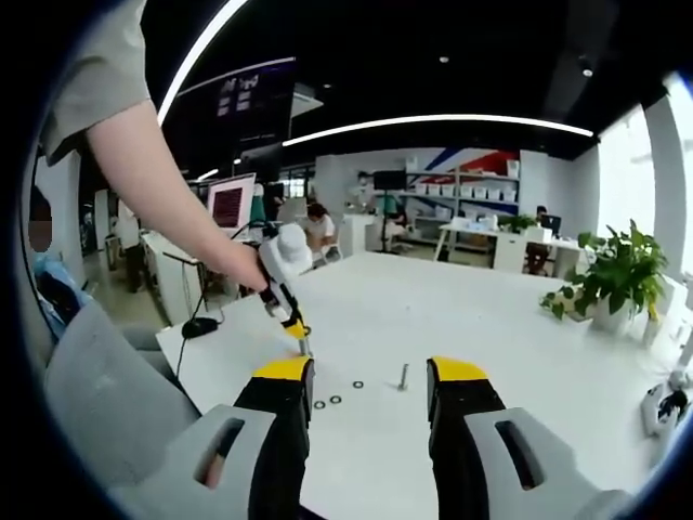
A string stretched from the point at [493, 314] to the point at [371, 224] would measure 366.5 cm.
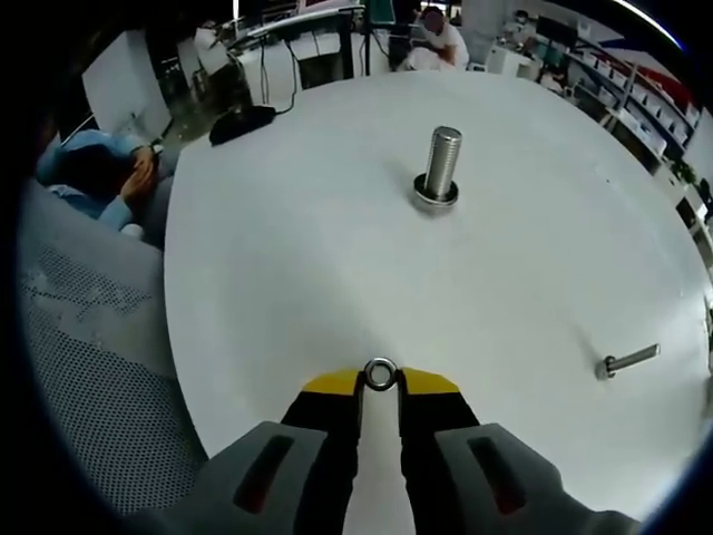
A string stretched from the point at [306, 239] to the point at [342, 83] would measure 39.9 cm.
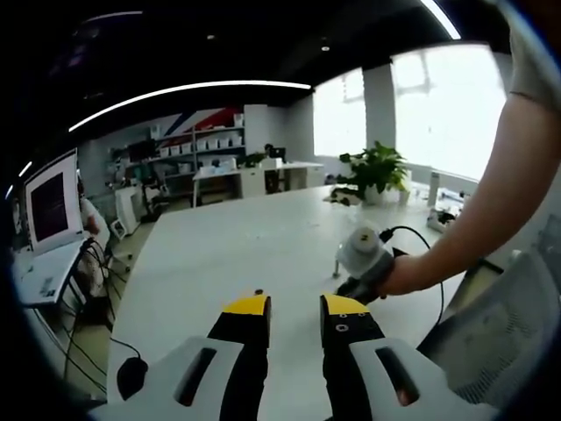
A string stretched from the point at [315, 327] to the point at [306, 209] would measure 70.2 cm.
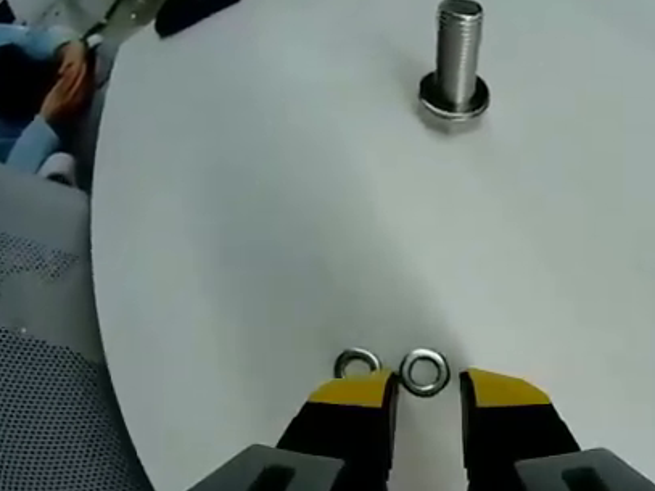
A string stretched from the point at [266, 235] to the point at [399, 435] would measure 10.6 cm.
